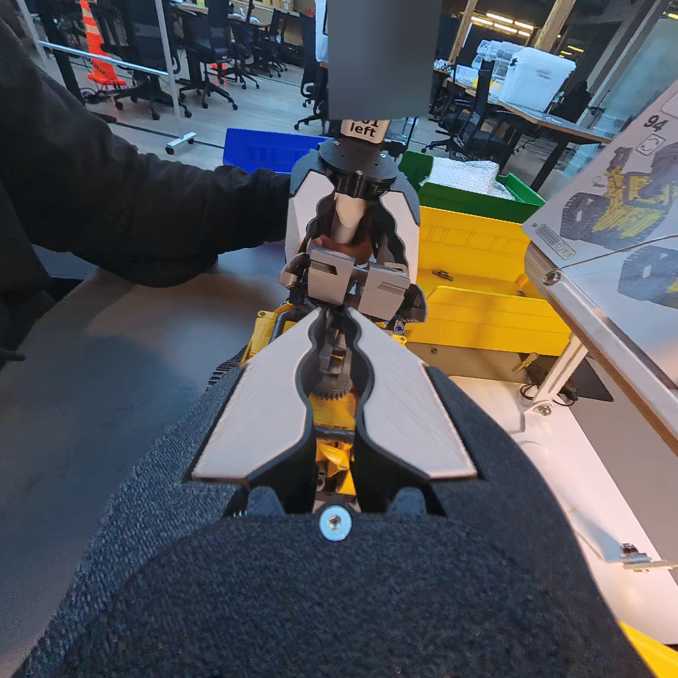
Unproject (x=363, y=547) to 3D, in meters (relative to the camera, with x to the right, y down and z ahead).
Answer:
(0.004, 0.036, 0.049)

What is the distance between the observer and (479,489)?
0.061 m

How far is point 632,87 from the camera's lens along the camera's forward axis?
3984 mm

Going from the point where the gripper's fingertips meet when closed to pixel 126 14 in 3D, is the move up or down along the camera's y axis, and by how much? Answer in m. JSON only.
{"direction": "up", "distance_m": 2.628}

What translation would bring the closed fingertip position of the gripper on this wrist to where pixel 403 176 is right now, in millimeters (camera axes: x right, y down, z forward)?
(59, -135, 109)

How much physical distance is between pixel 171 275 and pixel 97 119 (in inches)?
6.52

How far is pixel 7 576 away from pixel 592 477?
475 millimetres

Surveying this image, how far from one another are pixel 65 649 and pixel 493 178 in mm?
794

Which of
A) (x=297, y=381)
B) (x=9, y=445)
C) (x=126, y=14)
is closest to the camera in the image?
(x=297, y=381)

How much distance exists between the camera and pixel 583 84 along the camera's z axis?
4.267 metres

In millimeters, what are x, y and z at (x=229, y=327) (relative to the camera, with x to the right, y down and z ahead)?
(-131, -13, 341)

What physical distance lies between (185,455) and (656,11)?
7108 mm

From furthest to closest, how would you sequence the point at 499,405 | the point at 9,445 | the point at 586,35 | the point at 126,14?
the point at 586,35 > the point at 126,14 > the point at 499,405 > the point at 9,445

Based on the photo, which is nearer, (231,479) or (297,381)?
(231,479)

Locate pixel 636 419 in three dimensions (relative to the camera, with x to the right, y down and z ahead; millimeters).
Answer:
(378, 102, 362)

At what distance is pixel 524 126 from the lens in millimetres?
2743

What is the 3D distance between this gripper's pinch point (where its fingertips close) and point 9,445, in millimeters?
280

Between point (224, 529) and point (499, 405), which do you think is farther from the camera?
point (499, 405)

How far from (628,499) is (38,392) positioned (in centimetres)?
56.5

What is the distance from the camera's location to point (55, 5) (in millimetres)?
2239

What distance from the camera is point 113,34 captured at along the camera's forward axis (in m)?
2.558

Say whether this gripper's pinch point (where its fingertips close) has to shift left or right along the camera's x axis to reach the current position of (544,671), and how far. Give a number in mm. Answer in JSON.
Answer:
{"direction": "right", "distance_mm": 27}

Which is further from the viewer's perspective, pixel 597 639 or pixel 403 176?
pixel 403 176

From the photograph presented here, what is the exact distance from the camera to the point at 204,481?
0.205 ft

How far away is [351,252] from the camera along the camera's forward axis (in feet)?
0.942

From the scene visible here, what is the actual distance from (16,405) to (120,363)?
7.6cm

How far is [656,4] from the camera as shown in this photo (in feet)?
12.252
